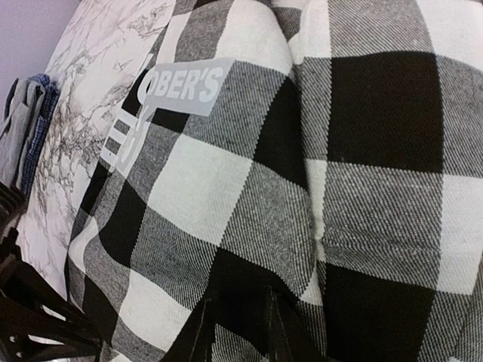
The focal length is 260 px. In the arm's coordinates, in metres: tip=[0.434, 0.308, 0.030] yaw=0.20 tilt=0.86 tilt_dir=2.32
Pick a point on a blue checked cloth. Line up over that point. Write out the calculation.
Blue checked cloth: pixel (53, 93)
Where the gripper would land: (238, 310)
Gap right in the picture ≈ -0.323 m
Gap up in the picture ≈ 0.235 m
Picture right, in the arm's axes = (cos(yaw), sin(yaw)) = (cos(0.20), sin(0.20)) = (0.980, 0.199)
Picture up, in the arm's axes = (-sin(yaw), cos(yaw)) = (-0.199, 0.980)
Move = gap right · picture right + gap up · picture up = -0.323 · (0.980, 0.199) + 0.235 · (-0.199, 0.980) = (-0.363, 0.166) m
New position = tip + move = (0.434, 0.308) + (-0.363, 0.166) = (0.071, 0.474) m
Distance to move = √((-0.363)² + 0.166²) = 0.399 m
Lined up before moving (within 0.02 m)? 0.399 ≥ 0.02, so no
